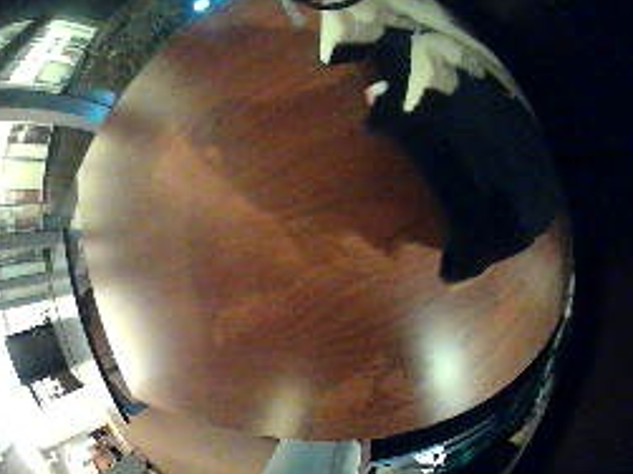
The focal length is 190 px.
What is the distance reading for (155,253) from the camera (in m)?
0.165

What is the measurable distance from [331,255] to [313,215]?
0.032 meters

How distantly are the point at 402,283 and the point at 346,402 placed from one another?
0.111 metres

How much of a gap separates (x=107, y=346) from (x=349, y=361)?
327.1 centimetres

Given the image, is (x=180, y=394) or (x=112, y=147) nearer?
(x=180, y=394)

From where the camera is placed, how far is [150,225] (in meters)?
0.167

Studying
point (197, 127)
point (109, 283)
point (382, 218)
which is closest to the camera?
point (382, 218)

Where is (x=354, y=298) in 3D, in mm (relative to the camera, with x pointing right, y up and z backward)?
(29, -43, -139)

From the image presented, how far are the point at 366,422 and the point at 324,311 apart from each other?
12.1 centimetres

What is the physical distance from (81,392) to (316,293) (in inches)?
256.27

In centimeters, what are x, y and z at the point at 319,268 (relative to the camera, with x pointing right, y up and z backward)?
(0.2, -2.3, -14.2)

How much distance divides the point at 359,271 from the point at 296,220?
0.058m

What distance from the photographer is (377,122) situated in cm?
14.0

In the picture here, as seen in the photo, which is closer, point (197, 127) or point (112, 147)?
point (197, 127)

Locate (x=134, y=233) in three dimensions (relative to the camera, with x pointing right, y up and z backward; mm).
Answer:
(-231, 16, -171)

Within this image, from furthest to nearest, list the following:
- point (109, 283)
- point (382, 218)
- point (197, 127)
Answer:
point (109, 283)
point (197, 127)
point (382, 218)

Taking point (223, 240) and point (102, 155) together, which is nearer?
point (223, 240)

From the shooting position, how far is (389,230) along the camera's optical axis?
13.7 centimetres

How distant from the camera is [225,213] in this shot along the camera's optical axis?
0.153m

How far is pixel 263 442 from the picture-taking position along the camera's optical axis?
0.845m

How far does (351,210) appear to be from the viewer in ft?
0.463

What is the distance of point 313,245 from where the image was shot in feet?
0.471

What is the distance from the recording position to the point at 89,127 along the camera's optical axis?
33.1 cm
